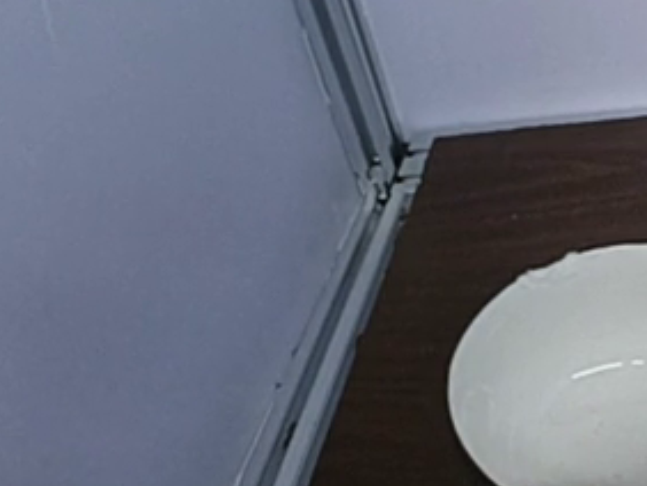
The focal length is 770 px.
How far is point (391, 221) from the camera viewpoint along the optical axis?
1.474 feet

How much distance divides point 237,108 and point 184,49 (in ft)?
0.167

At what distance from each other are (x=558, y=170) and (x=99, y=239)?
249 millimetres

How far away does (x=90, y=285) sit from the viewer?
291 millimetres

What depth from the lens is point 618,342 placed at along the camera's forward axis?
257 mm

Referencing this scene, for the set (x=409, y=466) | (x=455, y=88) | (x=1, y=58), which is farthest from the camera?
(x=455, y=88)

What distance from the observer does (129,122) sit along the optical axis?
317 mm

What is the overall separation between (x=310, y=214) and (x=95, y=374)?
20.2 cm

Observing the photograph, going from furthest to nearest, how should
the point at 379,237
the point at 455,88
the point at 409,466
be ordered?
the point at 455,88 → the point at 379,237 → the point at 409,466

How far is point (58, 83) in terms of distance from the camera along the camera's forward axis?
0.279 meters

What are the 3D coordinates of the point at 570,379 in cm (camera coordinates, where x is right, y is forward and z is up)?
(8.6, 26.0, -4.9)

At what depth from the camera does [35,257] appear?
0.266m

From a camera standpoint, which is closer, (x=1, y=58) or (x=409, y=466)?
(x=1, y=58)

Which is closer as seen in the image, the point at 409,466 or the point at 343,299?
the point at 409,466

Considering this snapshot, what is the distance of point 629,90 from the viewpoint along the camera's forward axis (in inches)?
17.83

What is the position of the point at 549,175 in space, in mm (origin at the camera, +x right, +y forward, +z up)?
(124, 411, 37)

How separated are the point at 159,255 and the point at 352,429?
0.360ft

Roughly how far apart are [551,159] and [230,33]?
0.192 metres

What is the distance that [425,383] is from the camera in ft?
1.056

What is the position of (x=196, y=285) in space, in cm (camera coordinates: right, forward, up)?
(-5.8, 35.2, -2.0)

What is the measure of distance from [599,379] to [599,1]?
10.35 inches

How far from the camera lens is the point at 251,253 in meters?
0.399

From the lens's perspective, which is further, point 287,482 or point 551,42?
point 551,42
